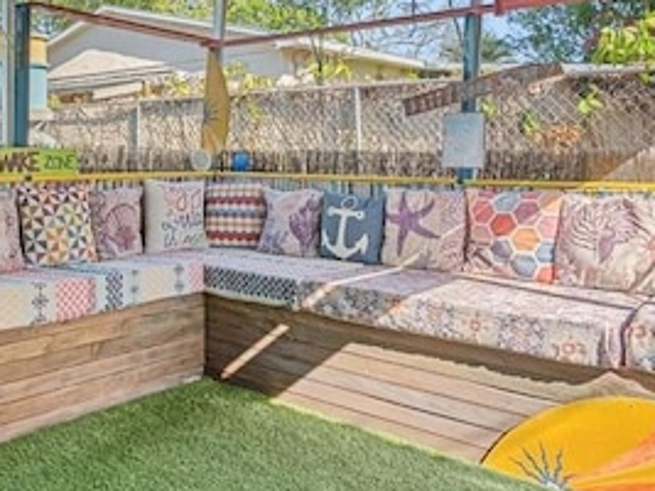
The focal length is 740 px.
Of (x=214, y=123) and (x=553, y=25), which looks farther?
(x=553, y=25)

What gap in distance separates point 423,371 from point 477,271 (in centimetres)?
67

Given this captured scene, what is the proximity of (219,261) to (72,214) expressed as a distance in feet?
2.49

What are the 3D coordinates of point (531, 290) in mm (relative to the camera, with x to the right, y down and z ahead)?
(772, 158, 3242)

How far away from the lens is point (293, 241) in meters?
3.94

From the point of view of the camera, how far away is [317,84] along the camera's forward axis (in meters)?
4.46

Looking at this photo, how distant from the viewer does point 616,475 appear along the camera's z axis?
2698mm

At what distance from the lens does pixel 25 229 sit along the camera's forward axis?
3.24 metres

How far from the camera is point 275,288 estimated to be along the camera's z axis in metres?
3.36

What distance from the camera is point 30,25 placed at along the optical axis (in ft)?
11.5

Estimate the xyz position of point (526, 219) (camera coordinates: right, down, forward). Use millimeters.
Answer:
(825, -133, 3489)

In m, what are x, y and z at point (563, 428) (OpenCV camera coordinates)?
(0.74, 0.58, 2.79)

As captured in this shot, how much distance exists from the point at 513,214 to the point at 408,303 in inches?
30.8

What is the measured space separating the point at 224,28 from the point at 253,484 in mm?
3225

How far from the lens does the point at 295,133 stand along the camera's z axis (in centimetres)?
450

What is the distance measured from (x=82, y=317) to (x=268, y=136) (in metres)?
1.98

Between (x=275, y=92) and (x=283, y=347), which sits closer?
(x=283, y=347)

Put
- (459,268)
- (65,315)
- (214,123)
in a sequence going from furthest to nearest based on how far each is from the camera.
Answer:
1. (214,123)
2. (459,268)
3. (65,315)

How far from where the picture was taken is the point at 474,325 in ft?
9.54

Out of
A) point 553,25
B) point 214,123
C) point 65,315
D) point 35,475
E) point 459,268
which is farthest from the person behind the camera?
point 553,25

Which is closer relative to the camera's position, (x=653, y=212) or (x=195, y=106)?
(x=653, y=212)

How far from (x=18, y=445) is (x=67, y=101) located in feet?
10.6

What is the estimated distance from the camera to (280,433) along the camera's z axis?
3024mm
